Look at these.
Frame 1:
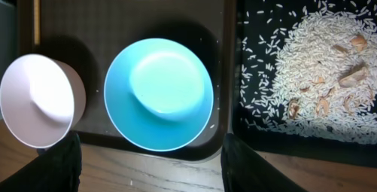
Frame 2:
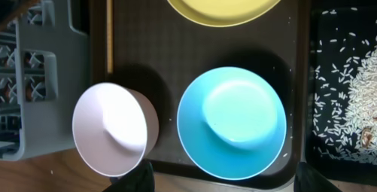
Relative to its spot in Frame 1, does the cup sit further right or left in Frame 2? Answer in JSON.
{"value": "right"}
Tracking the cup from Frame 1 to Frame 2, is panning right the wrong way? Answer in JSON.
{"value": "no"}
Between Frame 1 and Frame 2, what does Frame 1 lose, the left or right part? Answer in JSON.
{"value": "left"}
